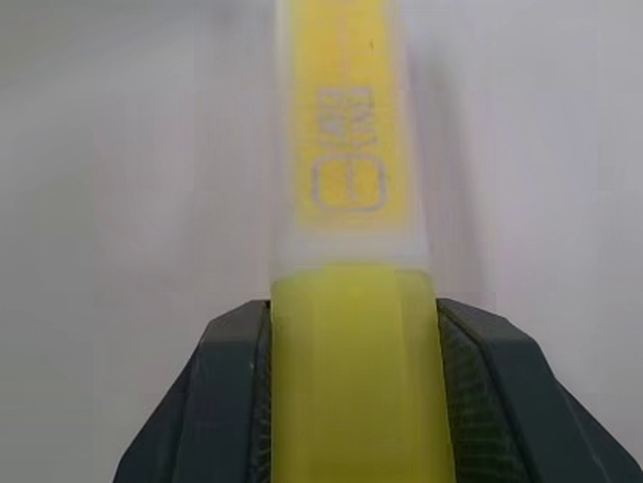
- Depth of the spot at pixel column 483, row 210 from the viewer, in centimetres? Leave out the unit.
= 14
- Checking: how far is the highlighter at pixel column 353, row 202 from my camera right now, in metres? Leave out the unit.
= 0.10
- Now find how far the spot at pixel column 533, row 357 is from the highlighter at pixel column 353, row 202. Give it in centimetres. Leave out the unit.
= 4
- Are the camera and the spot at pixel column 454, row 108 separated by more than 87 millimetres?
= Yes
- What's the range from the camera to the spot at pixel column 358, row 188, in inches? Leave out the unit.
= 4
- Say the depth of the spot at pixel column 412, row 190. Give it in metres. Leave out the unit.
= 0.10
